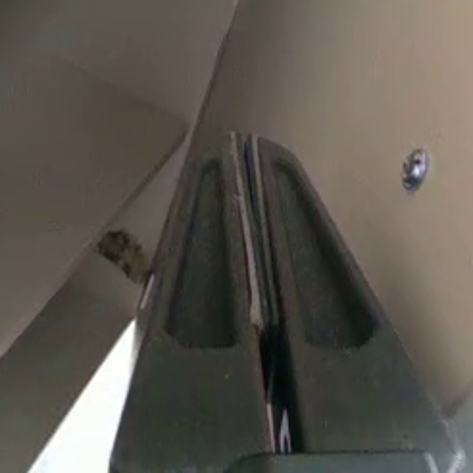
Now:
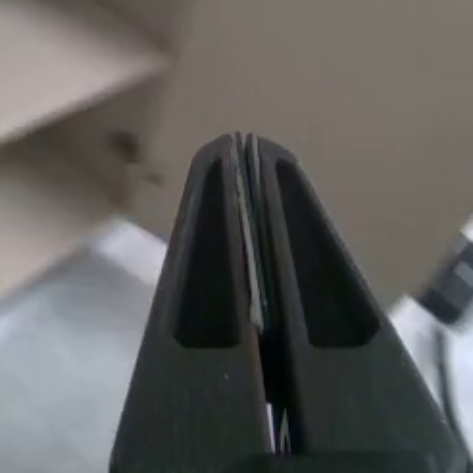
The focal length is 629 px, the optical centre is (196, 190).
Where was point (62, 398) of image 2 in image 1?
out of view
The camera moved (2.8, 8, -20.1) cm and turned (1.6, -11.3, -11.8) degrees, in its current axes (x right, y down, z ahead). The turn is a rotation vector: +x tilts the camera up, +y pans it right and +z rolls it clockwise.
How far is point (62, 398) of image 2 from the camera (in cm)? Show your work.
Match in image 1: out of view, so can't triangulate
Depth by eye ≈ 84.0 cm
